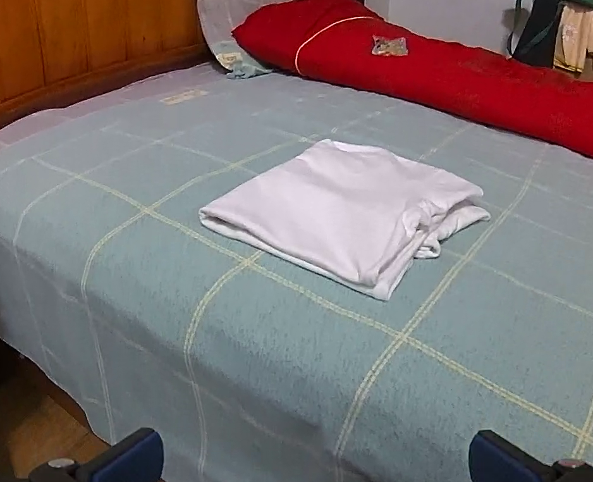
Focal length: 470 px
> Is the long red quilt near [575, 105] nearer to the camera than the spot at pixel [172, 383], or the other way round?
the spot at pixel [172, 383]
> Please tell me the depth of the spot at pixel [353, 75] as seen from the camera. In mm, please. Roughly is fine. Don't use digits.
one thousand four millimetres
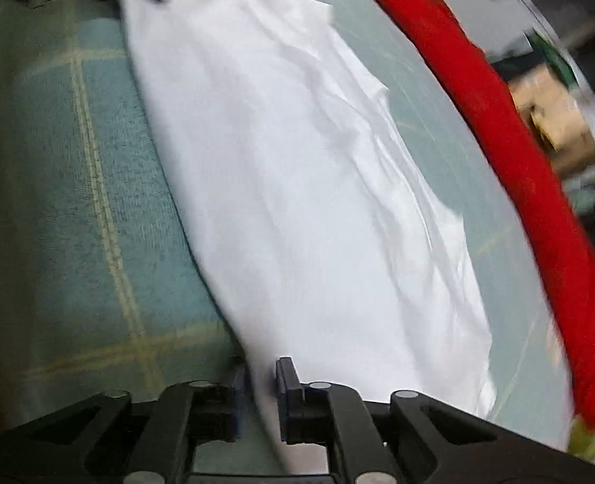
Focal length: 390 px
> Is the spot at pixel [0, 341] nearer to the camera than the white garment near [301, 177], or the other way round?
the spot at pixel [0, 341]
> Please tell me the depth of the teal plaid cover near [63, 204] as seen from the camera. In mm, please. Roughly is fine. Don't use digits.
one hundred thirty millimetres
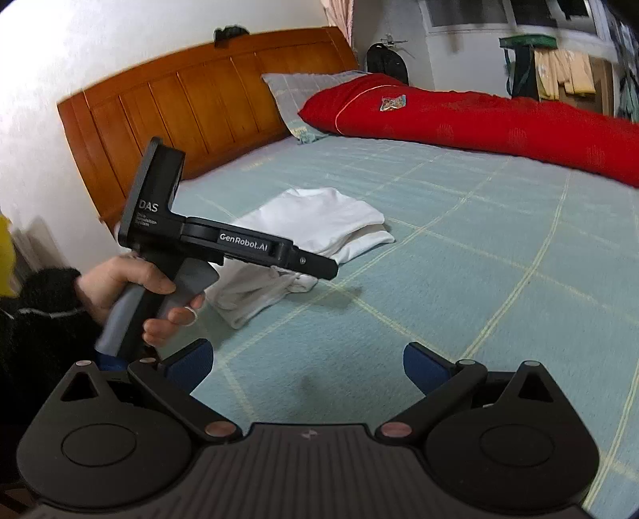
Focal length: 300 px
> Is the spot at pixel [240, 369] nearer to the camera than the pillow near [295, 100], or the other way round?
the spot at pixel [240, 369]
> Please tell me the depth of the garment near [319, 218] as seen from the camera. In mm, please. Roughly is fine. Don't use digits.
three hundred seventy-two millimetres
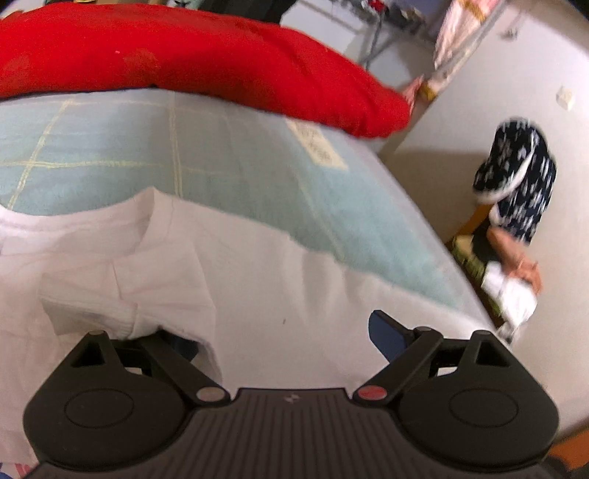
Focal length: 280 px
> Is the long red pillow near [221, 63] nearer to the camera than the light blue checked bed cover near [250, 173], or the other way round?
the light blue checked bed cover
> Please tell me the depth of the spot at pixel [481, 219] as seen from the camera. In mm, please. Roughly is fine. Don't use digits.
eight hundred twenty-one millimetres
